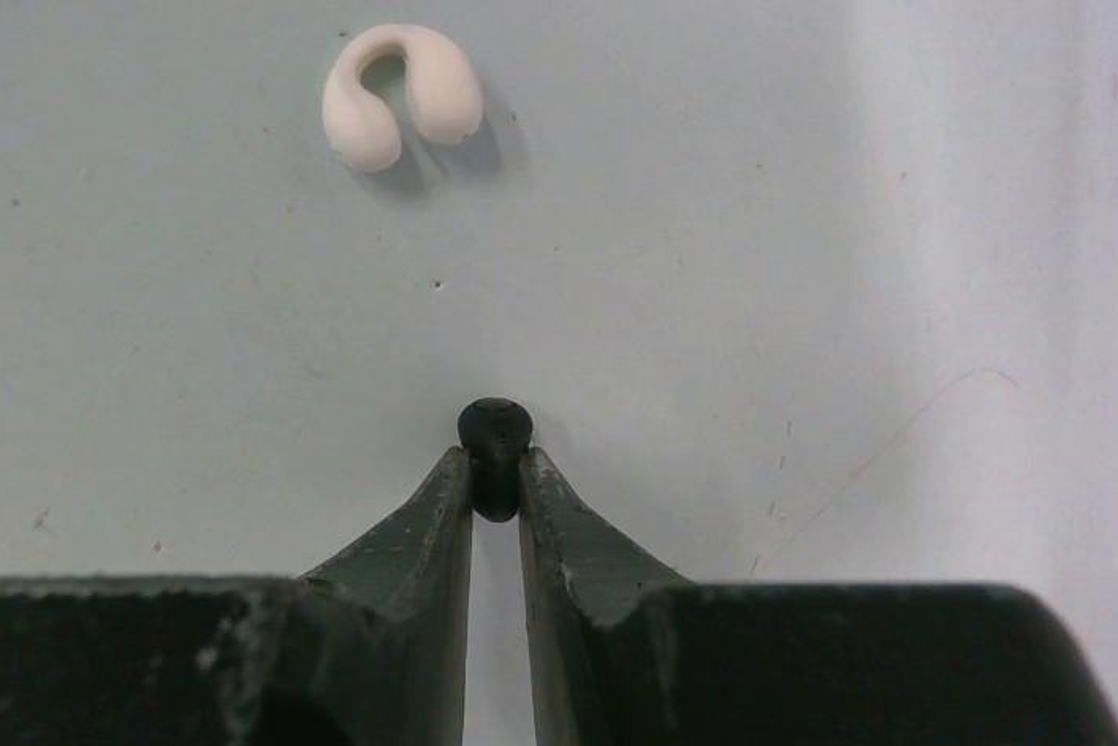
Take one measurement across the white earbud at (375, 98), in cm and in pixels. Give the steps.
True size ≈ 2.7 cm
Edges: (323, 117), (471, 66)
Size in the image = √((471 − 323)² + (117 − 66)²) = 157 px
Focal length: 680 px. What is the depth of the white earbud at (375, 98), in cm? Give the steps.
Distance = focal length × true size / size in the image = 680 × 2.7 / 157 = 11.7 cm
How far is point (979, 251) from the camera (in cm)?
22.4
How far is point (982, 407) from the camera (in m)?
0.254
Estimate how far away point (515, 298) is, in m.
0.148
